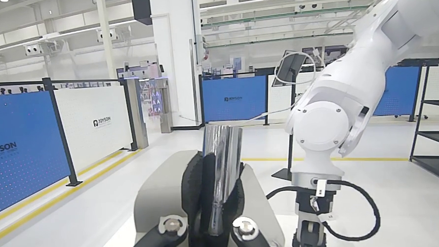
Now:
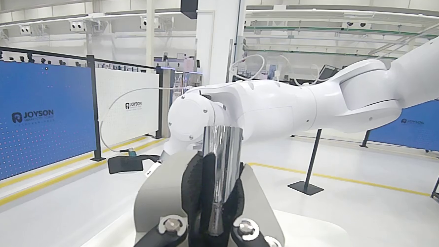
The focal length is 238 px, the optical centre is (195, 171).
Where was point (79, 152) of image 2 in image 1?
[52, 180]
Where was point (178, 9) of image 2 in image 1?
[132, 17]
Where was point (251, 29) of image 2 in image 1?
[208, 27]
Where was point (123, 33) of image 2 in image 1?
[82, 49]
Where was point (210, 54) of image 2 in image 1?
[172, 57]
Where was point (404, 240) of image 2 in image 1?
[394, 209]
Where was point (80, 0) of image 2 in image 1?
[32, 23]
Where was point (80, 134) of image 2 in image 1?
[49, 162]
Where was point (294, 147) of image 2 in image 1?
[269, 136]
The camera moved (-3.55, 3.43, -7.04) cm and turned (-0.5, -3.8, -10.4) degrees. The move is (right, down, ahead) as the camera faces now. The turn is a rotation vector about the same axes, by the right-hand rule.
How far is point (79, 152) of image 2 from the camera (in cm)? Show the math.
In image 1: (52, 180)
Lens distortion: small
Corrected for the turn = (52, 180) rotated by (0.5, 3.8, 10.4) degrees = (73, 154)
Parallax in x = 73 − 79 = -6 px, too small to triangulate
Depth ≈ 267.1 cm
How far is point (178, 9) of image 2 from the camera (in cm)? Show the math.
In image 1: (132, 17)
Lens distortion: small
Corrected for the turn = (132, 17) rotated by (0.5, 3.8, 10.4) degrees = (177, 8)
Parallax in x = 177 − 178 = -1 px, too small to triangulate
Depth ≈ 568.7 cm
